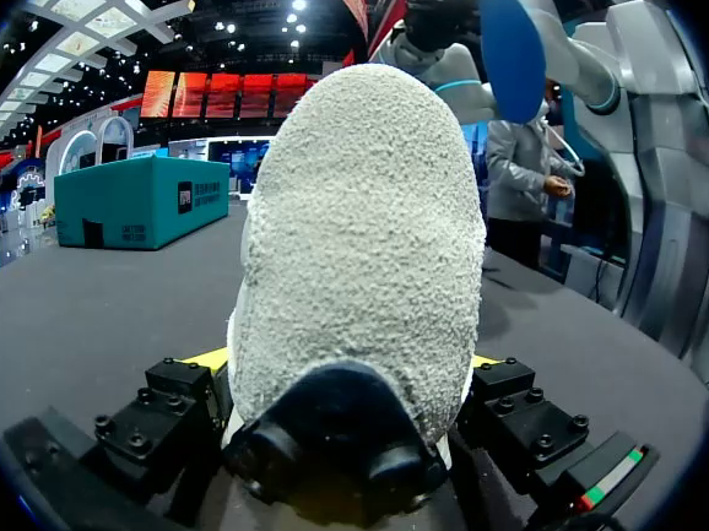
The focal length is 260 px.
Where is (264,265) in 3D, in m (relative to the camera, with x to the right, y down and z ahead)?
(-0.022, 0.000, 0.060)

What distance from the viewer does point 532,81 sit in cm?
17.7

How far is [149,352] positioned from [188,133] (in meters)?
6.568

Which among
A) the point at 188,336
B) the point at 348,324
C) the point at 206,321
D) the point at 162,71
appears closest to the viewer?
the point at 348,324

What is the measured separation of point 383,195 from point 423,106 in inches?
1.28

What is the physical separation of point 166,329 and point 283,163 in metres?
0.163

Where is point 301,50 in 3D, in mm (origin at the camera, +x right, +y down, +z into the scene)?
(-1228, -5020, 4450)

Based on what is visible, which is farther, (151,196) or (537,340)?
(151,196)

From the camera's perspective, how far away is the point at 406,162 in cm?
6.1

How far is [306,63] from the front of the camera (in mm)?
4625

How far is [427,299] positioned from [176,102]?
276.19 inches

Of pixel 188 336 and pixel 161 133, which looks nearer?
pixel 188 336

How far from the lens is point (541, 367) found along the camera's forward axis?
0.138 meters

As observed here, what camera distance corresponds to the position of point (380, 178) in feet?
0.199

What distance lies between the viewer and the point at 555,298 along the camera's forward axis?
0.844 feet

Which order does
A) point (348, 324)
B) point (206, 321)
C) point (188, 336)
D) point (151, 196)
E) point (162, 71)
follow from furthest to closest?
point (162, 71)
point (151, 196)
point (206, 321)
point (188, 336)
point (348, 324)

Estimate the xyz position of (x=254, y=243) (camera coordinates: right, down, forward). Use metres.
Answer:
(-0.025, -0.005, 0.061)

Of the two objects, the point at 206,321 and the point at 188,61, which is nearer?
the point at 206,321

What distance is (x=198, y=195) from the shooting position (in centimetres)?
43.5

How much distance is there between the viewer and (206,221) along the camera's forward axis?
0.496m

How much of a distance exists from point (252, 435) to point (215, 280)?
0.228m

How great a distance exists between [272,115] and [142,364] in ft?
20.790

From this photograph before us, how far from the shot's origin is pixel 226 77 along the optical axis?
4.374 metres
